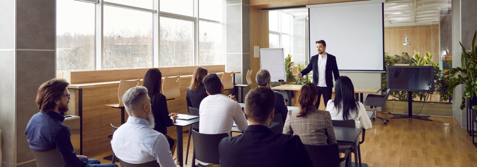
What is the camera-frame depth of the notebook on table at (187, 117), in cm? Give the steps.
Edge pixels: (177, 115), (198, 117)
Real span across the view ≈ 22.8 cm
Span in pixels = √((198 − 177)² + (117 − 115)²) = 21 px
Focal length ≈ 340 px
Distance = focal length × real span / span in pixels = 340 × 22.8 / 21 = 369.1 cm
